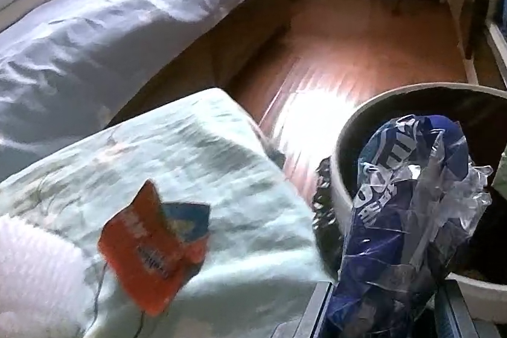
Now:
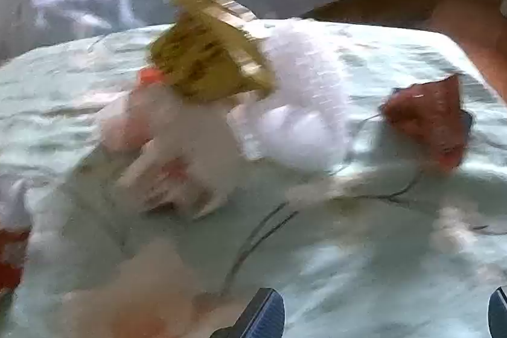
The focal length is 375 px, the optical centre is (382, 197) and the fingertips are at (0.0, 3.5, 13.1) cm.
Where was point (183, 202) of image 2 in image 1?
out of view
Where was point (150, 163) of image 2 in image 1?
out of view
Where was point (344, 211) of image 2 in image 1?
out of view
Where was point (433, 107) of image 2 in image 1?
[132, 237]
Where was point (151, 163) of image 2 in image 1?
out of view
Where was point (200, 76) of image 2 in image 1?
out of view
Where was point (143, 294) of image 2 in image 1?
out of view
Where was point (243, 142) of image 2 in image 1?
out of view
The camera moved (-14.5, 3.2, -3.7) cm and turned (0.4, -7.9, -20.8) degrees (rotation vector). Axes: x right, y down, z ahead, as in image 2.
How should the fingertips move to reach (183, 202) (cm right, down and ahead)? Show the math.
Match in image 1: out of view, so can't triangulate
Depth by eye ≈ 16.8 cm
Right of the camera ≈ -9.9 cm
Down from the camera ≈ 0.2 cm
Offset = (right, down, depth) - fingertips = (-9.9, 0.2, 16.8) - (0.0, 3.5, 13.1) = (-9.9, -3.3, 3.7) cm
Would the fingertips close on that exact spot? no
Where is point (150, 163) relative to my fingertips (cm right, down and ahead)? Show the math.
Match in image 1: out of view, so can't triangulate
Depth by eye ≈ 15.9 cm
Right of the camera ≈ -11.5 cm
Down from the camera ≈ -1.7 cm
Offset = (right, down, depth) - fingertips = (-11.5, -1.7, 15.9) - (0.0, 3.5, 13.1) = (-11.5, -5.2, 2.8) cm
Would the fingertips close on that exact spot? no
